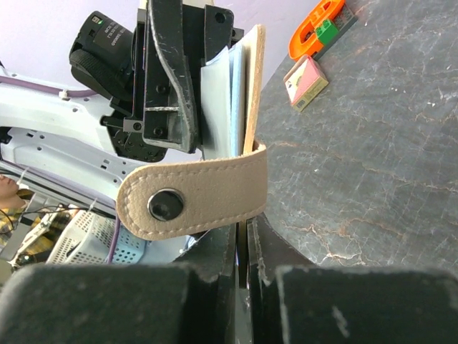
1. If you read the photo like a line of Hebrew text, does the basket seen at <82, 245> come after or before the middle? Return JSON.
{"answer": "after"}
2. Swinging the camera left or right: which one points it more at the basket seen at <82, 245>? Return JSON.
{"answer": "left"}
